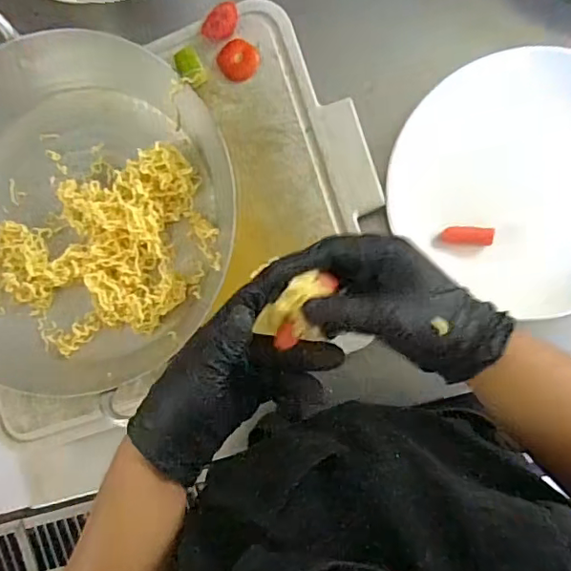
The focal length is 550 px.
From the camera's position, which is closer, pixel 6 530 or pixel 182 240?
pixel 182 240

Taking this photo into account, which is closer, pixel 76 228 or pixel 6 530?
pixel 76 228

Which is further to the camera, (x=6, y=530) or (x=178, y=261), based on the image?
(x=6, y=530)

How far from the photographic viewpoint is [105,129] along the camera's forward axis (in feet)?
1.860

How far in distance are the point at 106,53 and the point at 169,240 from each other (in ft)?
0.580

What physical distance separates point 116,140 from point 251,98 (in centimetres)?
14.6

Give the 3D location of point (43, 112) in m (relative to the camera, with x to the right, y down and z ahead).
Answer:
(-0.241, -0.169, 0.551)

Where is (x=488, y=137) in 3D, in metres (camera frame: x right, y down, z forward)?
(0.176, -0.127, 0.512)

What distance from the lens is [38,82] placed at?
539 mm

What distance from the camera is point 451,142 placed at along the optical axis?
52.0cm

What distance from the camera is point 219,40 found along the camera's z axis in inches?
21.41

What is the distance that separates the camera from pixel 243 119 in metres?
0.547

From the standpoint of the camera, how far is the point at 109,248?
20.57 inches

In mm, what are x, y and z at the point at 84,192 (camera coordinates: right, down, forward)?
(-196, -88, 533)

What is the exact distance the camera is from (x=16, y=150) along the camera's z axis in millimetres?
552

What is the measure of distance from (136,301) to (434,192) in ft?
0.972

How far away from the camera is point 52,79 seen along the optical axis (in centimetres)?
54.1

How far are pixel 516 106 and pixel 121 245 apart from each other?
37.2 centimetres

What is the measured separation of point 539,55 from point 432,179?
0.126m

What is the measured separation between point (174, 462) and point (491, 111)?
0.400 meters

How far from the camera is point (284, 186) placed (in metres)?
0.541
